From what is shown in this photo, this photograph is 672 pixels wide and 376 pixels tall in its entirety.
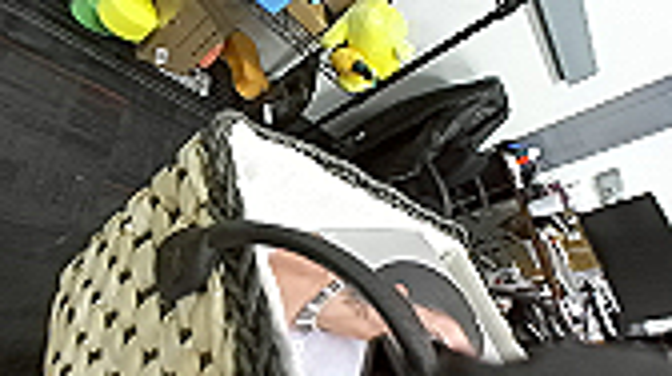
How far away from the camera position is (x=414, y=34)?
1364 millimetres

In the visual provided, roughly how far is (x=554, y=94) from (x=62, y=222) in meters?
1.988

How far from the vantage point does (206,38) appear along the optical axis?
938mm

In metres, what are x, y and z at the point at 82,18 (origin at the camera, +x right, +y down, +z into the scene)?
(-0.592, -0.428, 0.846)

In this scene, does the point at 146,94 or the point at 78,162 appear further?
the point at 146,94

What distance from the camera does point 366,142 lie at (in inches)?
54.64

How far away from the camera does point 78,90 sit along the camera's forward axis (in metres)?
1.006

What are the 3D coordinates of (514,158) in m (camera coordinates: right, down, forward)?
(1.033, -0.227, 2.025)

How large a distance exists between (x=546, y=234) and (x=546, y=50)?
973 mm

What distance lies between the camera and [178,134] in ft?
4.048

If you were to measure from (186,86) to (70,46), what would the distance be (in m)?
0.370

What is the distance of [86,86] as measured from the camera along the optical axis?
3.377ft

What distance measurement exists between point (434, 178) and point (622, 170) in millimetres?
2026

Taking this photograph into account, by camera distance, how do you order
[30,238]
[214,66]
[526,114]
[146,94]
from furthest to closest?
[526,114]
[214,66]
[146,94]
[30,238]

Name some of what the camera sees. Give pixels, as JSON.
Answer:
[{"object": "basket", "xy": [150, 290]}]

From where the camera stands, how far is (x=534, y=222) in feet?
6.260

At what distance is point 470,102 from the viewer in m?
1.205

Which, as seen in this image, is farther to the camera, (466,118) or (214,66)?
(214,66)
